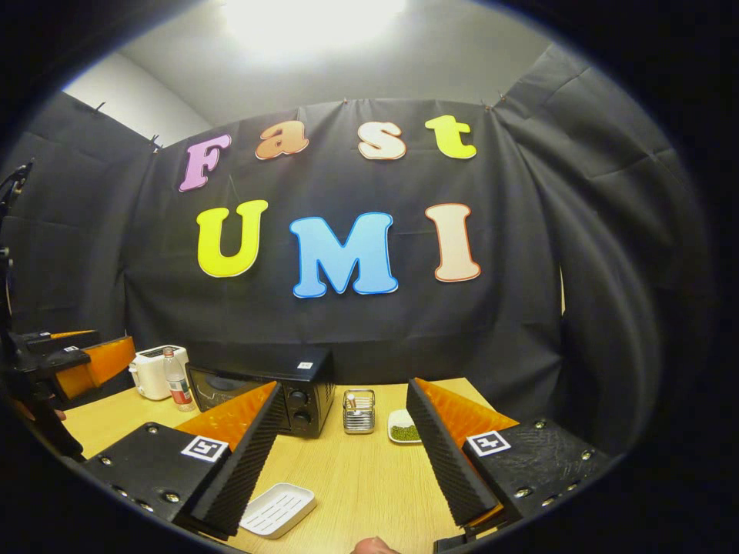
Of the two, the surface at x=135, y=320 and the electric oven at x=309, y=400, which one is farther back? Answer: The surface at x=135, y=320
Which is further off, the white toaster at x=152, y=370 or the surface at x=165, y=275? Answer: The surface at x=165, y=275
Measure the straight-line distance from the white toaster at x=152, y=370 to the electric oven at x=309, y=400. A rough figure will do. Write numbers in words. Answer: Fifty-two centimetres
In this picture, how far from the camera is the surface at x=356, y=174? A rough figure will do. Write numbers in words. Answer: Eighty-one centimetres
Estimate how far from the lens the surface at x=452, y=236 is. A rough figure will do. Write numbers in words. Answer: Seventy-eight centimetres
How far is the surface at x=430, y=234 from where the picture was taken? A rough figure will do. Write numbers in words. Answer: Seventy-eight centimetres
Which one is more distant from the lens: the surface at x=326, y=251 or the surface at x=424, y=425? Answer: The surface at x=326, y=251
